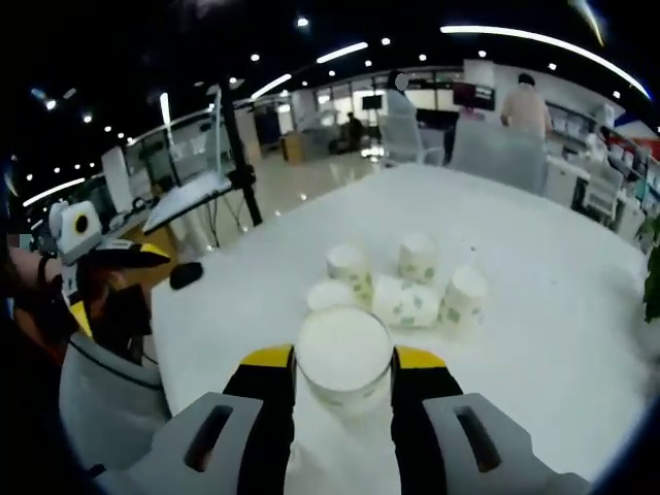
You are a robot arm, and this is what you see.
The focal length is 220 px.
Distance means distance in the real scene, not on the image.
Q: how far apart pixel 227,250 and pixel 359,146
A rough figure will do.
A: 534 centimeters
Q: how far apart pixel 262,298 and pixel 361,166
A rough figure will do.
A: 415 centimeters
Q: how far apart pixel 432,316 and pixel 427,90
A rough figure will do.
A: 597 centimeters
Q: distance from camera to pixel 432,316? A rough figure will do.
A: 25 centimeters
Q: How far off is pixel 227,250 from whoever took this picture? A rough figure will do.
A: 51 centimeters
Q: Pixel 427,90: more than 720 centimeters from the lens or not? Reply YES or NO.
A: NO
